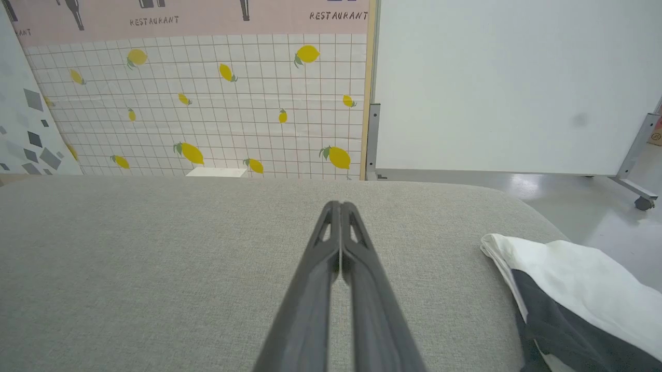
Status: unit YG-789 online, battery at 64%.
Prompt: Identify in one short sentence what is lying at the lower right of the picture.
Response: It is a piece of white and dark fabric.

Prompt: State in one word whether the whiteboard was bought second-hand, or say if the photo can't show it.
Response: Unknown

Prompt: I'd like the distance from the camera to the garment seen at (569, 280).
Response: approx. 24 cm

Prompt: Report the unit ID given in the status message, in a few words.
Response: Unit YG-789

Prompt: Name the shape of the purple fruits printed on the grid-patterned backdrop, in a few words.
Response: They're yellow, and lemon-shaped.

